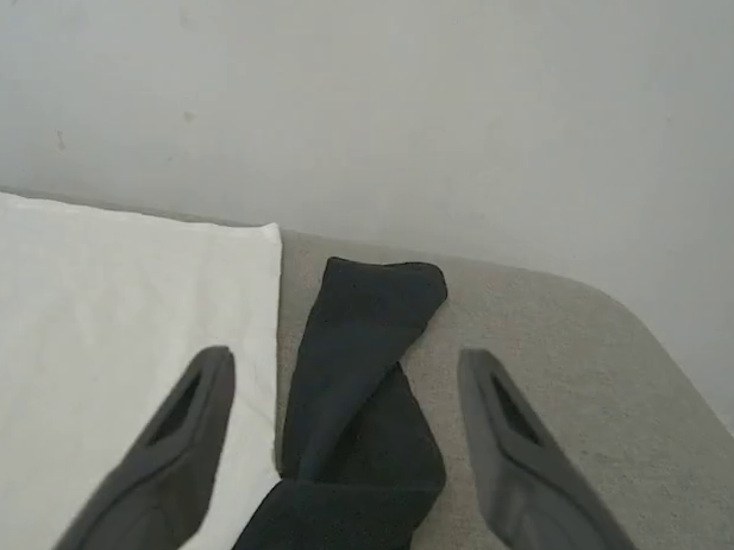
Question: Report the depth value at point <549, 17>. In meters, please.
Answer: 0.529 meters

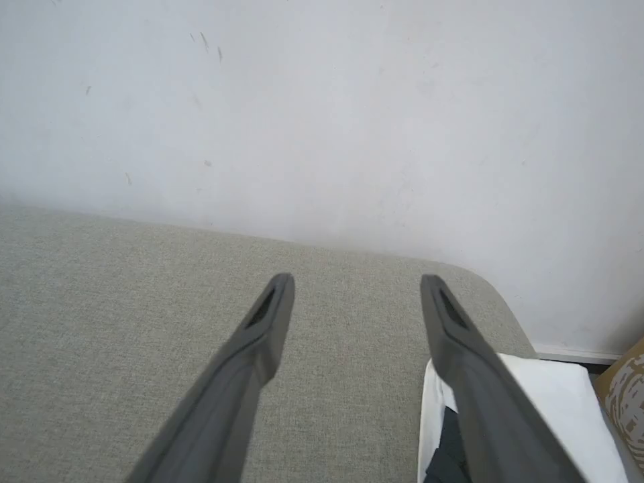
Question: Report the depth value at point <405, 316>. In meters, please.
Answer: 0.354 meters

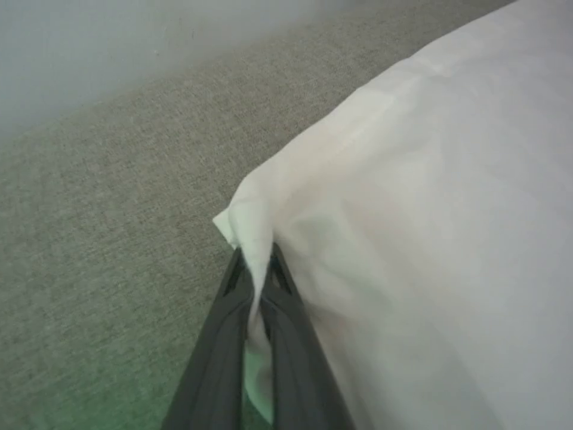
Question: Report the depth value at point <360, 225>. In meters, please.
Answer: 0.120 meters

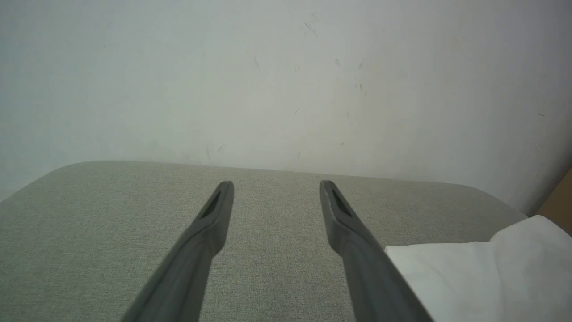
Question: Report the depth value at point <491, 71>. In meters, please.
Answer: 0.607 meters

